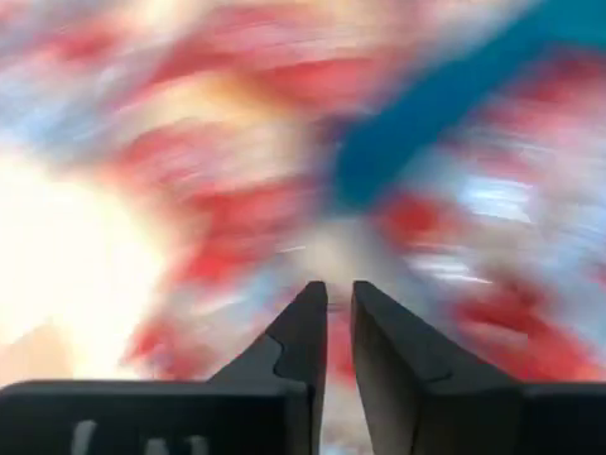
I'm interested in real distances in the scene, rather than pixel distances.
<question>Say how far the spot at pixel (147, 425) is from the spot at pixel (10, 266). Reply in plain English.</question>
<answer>Approximately 36.6 centimetres.</answer>
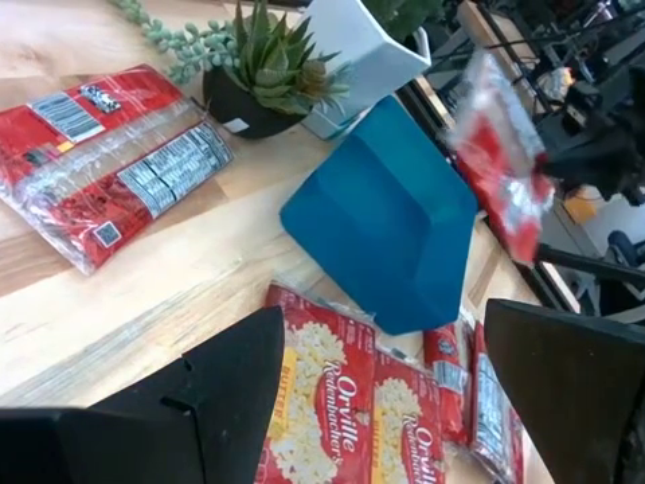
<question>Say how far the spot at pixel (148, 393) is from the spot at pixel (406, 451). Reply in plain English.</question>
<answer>Approximately 32.0 centimetres.</answer>
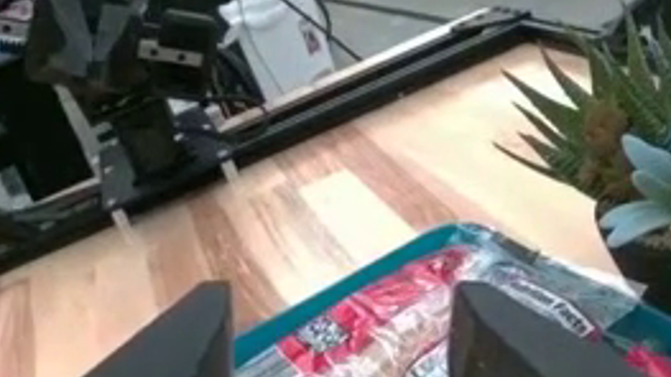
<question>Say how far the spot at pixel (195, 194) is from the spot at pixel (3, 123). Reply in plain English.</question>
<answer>Approximately 43.0 centimetres.</answer>
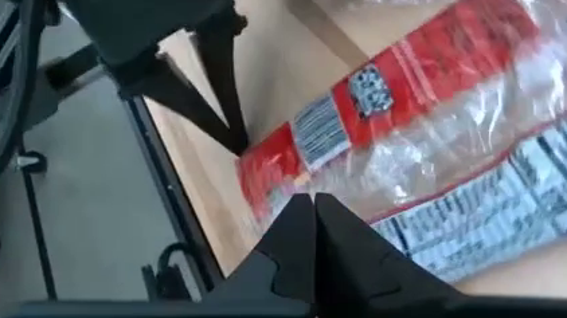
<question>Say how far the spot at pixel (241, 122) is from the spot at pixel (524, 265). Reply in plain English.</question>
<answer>Approximately 16.2 centimetres.</answer>
